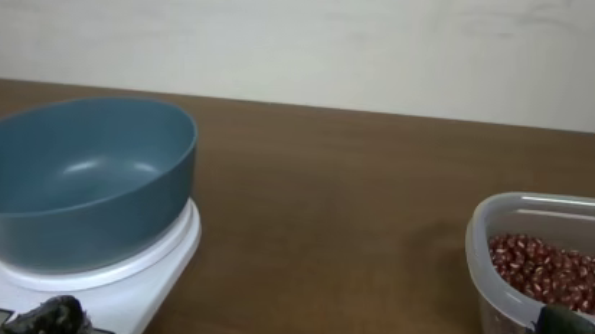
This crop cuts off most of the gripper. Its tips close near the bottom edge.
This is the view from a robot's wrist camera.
How far would the fingers have to move in a straight line to touch the bowl seen at (x=62, y=183)? (Unit: cm) No need to be exact. about 36 centimeters
